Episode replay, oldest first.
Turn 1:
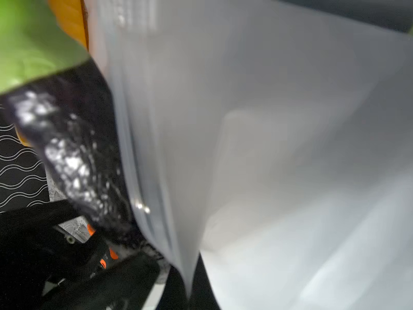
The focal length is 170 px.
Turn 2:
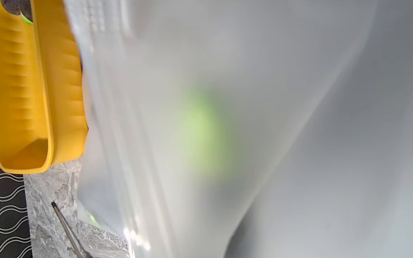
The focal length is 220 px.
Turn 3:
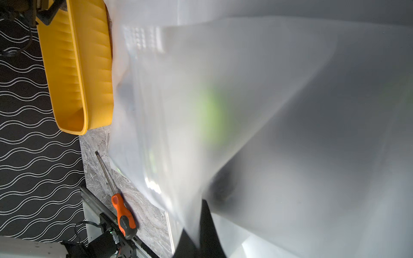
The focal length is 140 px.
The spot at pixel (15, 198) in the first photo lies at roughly 46.8cm from the camera.
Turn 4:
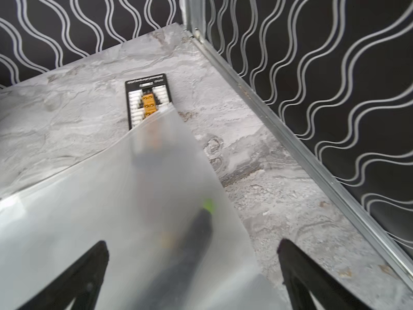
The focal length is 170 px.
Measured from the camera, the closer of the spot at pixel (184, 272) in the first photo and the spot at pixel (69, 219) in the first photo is the spot at pixel (184, 272) in the first photo.
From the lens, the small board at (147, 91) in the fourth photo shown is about 26.6cm away.
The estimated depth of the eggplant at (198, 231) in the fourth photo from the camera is 20.1cm.
